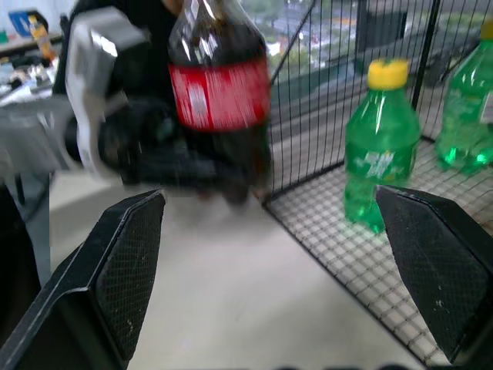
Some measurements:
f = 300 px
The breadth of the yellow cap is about 31 millimeters.
